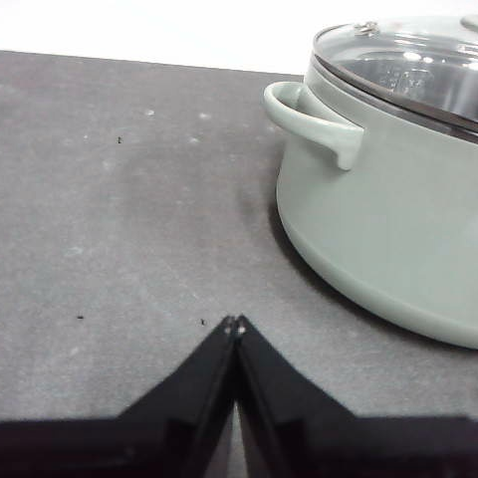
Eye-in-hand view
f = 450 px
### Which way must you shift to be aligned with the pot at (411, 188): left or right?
Right.

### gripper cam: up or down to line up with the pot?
Go up.

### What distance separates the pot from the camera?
I'd estimate 0.228 m.

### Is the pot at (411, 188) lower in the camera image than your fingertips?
No.

